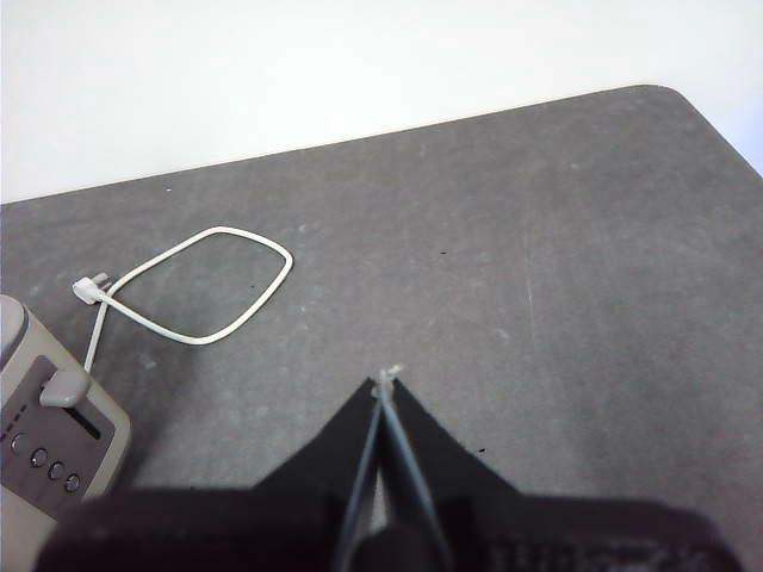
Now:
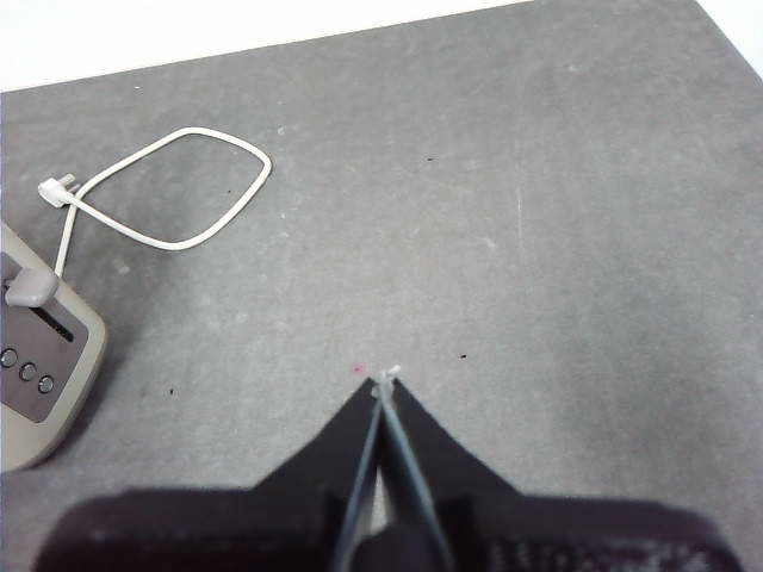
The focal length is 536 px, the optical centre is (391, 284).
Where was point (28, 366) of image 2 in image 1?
[56, 465]
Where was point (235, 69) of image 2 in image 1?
[260, 172]
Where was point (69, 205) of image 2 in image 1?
[101, 302]
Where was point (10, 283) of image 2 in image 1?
[45, 383]
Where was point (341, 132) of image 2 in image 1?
[358, 229]
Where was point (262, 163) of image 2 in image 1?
[284, 259]
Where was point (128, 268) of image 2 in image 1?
[154, 363]
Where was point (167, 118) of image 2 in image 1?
[196, 218]
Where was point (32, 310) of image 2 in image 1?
[65, 410]
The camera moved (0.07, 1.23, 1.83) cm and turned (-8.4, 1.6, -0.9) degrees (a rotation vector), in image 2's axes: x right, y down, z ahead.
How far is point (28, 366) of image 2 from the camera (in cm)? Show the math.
Same point in image 1: (56, 465)
Lens distortion: small
Corrected for the turn = (56, 465) rotated by (8.4, -1.6, 0.9) degrees = (46, 378)
Disparity in x = 46 - 28 = 18 px
Pixels from centre = 46 - 391 = -345 px
Depth = (focal length · move right - pixels from centre · move ahead) / disparity = (536 · 0.07 - (-345) · 1.83) / 18 = (37.52 - (-631.35)) / 18 = 668.87 / 18 = 37.2 cm
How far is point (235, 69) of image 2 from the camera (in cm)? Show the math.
Same point in image 1: (260, 172)
Lens distortion: small
Corrected for the turn = (260, 172) rotated by (8.4, -1.6, 0.9) degrees = (240, 83)
Disparity in y = 83 - 69 = 14 px
Pixels from centre = 83 - 284 = -201 px
Depth = (focal length · move down - pixels from centre · move ahead) / disparity = (536 · 1.23 - (-201) · 1.83) / 14 = (659.28 - (-367.83)) / 14 = 1027.11 / 14 = 73.4 cm
